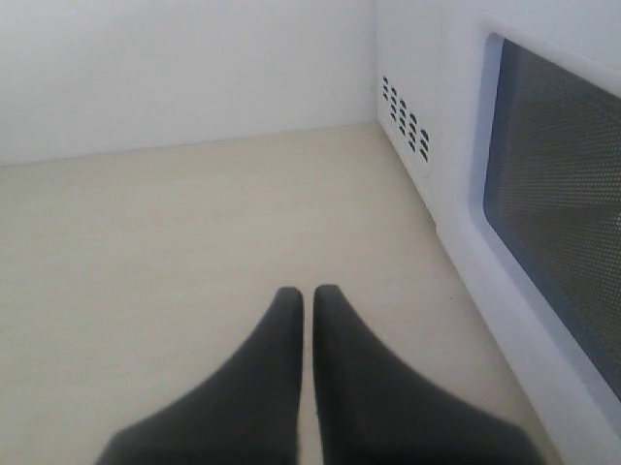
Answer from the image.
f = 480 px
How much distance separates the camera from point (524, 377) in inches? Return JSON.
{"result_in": 11.4}
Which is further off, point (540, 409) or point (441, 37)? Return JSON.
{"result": "point (441, 37)"}
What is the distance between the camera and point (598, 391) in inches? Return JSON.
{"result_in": 9.0}
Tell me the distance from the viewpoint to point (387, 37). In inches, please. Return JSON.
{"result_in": 21.2}
